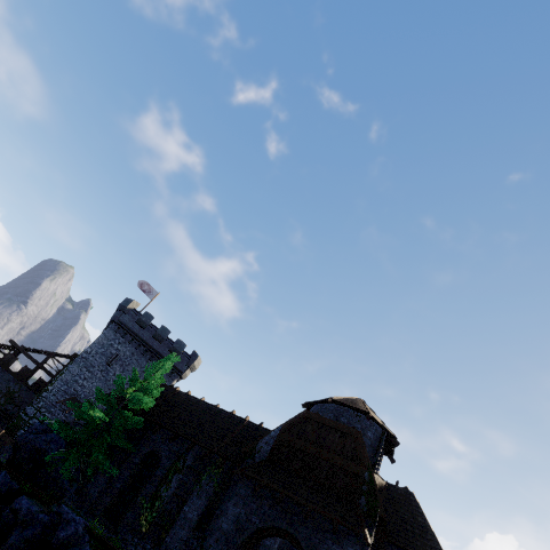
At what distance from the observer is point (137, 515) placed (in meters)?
19.5

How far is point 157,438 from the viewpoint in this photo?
22.6 meters

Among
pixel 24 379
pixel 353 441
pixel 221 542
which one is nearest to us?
pixel 221 542

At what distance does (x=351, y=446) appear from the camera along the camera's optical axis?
17.8 m

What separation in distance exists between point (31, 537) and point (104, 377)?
27.9 m

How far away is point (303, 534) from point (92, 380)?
30.7 m

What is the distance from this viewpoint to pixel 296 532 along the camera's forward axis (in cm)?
1515

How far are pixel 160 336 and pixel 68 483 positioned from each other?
82.0ft

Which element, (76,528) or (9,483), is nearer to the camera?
(76,528)

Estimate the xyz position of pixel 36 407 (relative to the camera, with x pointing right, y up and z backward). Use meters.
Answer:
(-22.87, -12.74, -34.80)

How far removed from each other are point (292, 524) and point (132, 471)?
1061 centimetres

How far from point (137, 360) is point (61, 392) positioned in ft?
25.9

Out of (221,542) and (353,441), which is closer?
(221,542)

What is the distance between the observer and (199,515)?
1888 centimetres

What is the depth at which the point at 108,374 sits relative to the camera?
129 feet

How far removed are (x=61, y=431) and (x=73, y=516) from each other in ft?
21.9

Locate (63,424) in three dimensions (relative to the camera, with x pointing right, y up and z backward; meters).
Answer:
(-11.64, -8.26, -20.02)

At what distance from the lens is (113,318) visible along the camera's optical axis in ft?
136

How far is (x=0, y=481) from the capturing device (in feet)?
50.2

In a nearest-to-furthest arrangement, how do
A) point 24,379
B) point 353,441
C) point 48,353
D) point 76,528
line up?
point 76,528 < point 353,441 < point 24,379 < point 48,353

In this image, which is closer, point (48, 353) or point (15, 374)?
point (15, 374)

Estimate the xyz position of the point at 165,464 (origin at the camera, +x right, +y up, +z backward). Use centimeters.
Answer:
(-642, -1109, -2128)

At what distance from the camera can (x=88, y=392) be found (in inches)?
1479
